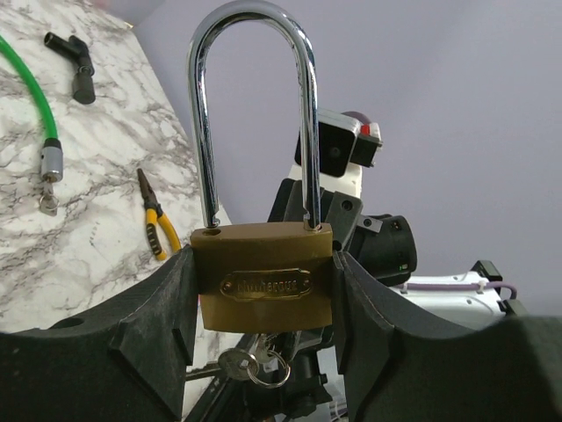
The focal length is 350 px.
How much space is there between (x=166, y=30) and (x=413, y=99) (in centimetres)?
58.3

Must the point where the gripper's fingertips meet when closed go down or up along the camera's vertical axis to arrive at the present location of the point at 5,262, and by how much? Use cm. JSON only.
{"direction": "down", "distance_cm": 2.6}

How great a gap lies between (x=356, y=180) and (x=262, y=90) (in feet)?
1.853

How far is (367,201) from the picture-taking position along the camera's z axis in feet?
2.475

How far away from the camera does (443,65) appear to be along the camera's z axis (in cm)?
67.8

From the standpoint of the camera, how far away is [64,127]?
1.526 ft

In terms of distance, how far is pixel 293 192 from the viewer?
24.0 cm

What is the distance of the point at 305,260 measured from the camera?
0.444ft

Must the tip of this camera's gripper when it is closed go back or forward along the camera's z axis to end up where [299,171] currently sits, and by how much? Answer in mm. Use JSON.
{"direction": "forward", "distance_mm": 120}

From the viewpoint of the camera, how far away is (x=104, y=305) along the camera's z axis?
8.6cm

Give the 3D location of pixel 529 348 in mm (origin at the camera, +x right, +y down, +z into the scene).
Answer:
(24, 13, 34)

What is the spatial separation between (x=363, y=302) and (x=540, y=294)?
810mm

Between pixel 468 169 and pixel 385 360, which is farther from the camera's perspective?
pixel 468 169

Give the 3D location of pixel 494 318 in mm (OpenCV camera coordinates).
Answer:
(237, 116, 383)

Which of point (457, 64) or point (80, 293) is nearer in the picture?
point (80, 293)

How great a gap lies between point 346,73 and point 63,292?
0.637 meters

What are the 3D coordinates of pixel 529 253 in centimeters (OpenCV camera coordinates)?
(50.2, 7.8, 69.5)

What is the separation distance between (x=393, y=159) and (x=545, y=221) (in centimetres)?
32.3

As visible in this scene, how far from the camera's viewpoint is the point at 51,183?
39.7cm

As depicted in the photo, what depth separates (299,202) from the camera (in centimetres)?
23.6

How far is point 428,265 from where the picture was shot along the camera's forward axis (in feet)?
2.448

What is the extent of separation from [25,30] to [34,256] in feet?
1.137

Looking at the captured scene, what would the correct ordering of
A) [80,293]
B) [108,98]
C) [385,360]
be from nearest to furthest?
[385,360]
[80,293]
[108,98]

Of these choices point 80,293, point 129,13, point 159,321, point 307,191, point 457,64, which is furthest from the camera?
point 129,13

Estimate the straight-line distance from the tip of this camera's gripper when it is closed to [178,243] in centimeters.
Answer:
44.0

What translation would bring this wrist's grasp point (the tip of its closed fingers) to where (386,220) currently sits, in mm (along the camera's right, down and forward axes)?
(101, -14, 168)

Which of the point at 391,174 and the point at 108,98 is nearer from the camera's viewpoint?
the point at 108,98
